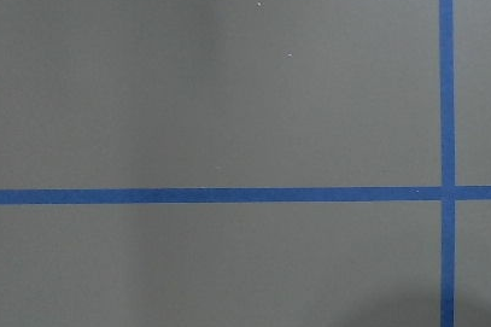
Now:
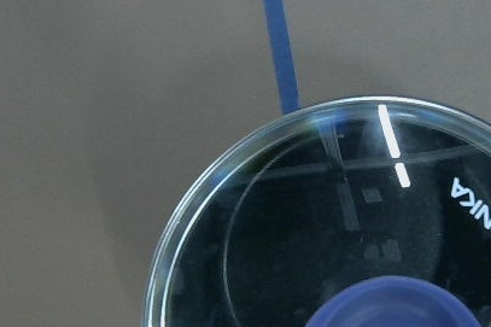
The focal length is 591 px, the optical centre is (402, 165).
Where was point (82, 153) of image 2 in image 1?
out of view
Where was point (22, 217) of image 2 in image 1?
out of view
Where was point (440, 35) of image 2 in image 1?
out of view
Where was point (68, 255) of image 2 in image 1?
out of view
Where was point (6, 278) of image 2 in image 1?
out of view
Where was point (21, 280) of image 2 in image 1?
out of view
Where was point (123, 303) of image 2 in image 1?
out of view
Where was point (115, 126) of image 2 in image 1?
out of view
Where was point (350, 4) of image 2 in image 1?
out of view
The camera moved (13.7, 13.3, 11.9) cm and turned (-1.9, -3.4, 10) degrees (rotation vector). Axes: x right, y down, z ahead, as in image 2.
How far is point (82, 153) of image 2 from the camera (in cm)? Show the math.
In image 1: out of view, so can't triangulate
Estimated depth ≈ 30.7 cm
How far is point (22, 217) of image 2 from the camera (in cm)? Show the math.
In image 1: out of view, so can't triangulate
Estimated depth ≈ 30.8 cm
